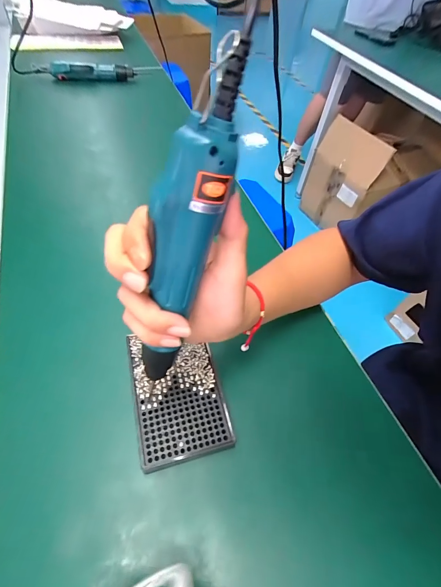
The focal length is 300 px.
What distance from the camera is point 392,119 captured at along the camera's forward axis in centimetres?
154.7

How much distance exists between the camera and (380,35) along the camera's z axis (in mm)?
1090

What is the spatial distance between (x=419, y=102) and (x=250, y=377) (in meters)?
0.905

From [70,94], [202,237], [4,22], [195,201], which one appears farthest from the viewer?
[4,22]

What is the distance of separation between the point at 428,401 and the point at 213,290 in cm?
35.9

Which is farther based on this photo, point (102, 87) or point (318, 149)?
point (318, 149)

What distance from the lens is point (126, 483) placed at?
11.33 inches

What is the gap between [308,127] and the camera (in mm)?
1587

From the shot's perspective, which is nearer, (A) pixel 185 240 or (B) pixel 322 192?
(A) pixel 185 240

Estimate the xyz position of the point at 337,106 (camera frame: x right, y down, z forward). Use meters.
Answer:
(0.537, -0.854, 1.371)

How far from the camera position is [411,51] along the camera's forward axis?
1.043 meters

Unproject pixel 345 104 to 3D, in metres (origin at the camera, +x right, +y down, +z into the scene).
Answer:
(0.578, -0.874, 1.382)

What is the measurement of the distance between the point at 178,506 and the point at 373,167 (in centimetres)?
133.8

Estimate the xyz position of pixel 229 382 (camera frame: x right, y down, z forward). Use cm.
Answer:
(1.0, 10.5, 35.1)

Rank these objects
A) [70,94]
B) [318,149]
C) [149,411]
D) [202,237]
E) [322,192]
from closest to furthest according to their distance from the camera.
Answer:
[202,237], [149,411], [70,94], [318,149], [322,192]

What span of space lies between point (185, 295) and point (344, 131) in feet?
4.472

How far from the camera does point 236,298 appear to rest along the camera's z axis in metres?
0.217

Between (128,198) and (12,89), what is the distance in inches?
20.34

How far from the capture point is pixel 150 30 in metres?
1.379

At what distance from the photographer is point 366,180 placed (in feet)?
4.079

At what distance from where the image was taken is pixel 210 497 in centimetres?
29.5

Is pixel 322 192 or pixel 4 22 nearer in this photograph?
pixel 4 22
